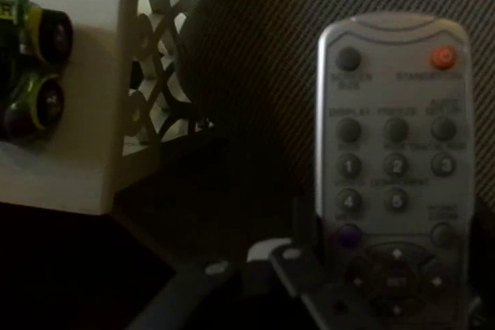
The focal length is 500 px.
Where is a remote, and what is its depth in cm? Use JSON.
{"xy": [395, 187], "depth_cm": 15.0}
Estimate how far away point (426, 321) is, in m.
0.15
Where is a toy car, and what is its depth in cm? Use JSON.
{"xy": [4, 38], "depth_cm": 25.0}
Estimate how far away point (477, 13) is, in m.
0.37
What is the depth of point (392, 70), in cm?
14.9
